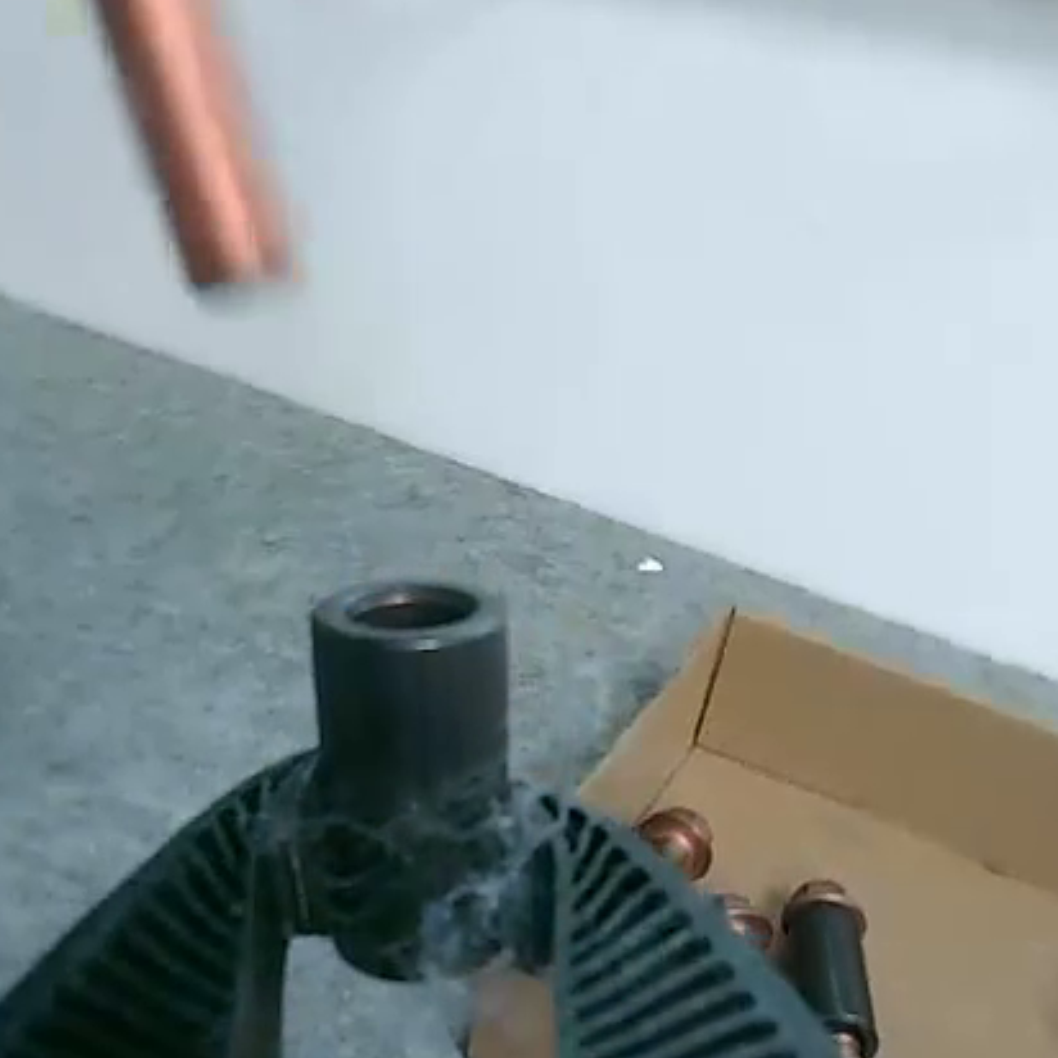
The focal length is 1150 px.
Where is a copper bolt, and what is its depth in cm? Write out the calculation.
Pixel: (676, 833)
Opposite edges: (655, 813), (709, 860)
Span in the image = √((709 − 655)² + (860 − 813)²) = 72 px
Physical span ≈ 1.8 cm
Distance = focal length × physical span ÷ span in the image = 1150 × 1.8 ÷ 72 = 28.8 cm
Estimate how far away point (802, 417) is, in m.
0.46
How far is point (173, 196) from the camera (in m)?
0.09
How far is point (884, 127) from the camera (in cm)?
40.7
